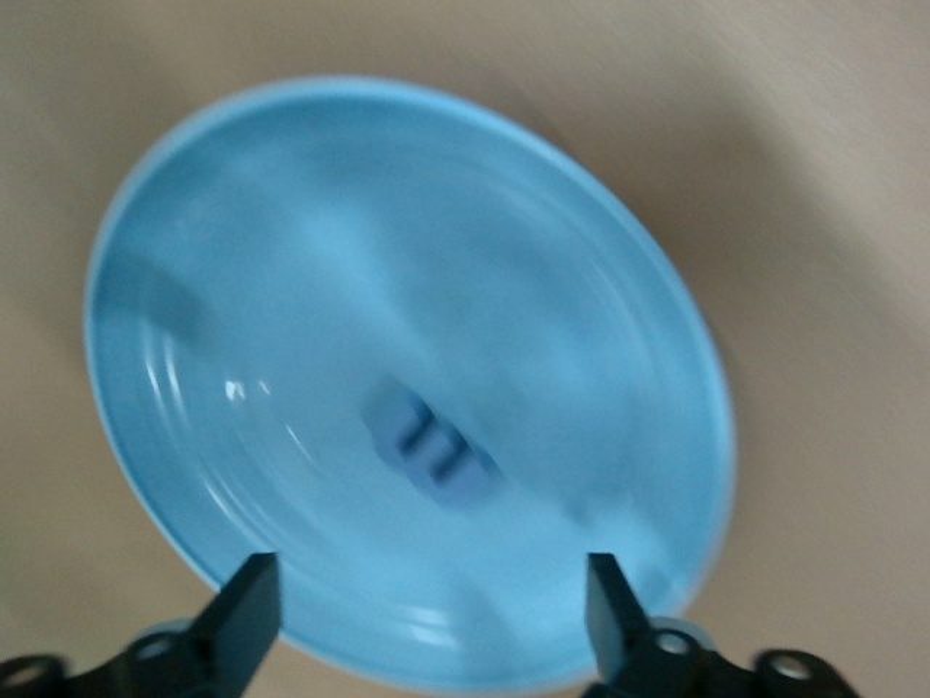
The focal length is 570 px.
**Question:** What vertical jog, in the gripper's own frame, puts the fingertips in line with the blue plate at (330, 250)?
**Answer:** 9.3 cm up.

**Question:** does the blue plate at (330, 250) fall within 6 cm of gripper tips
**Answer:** No.

